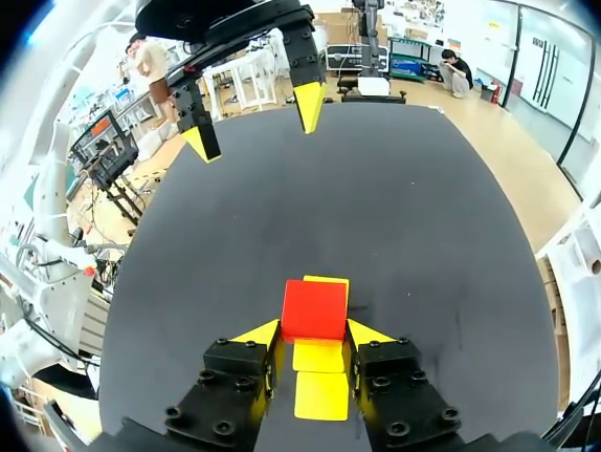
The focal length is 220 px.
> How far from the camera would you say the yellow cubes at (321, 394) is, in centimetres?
10.4 cm
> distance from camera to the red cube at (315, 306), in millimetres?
105 mm
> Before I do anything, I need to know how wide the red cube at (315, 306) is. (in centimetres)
3.1 cm
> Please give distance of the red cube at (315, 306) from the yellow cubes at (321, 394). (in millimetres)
55 mm
